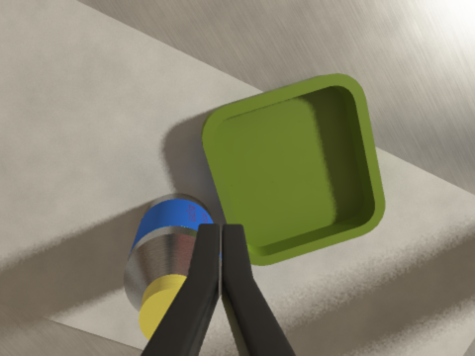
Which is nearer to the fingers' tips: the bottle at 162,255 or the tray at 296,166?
The bottle
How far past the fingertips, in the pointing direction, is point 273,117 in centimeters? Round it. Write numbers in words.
Thirteen centimetres
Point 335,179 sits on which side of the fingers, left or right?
Right
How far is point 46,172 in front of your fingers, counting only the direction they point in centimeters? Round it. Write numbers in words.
Eleven centimetres
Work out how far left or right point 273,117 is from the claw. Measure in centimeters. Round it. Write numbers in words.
Right: four centimetres
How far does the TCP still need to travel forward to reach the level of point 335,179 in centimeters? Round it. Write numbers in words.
Twelve centimetres
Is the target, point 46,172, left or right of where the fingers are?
Left
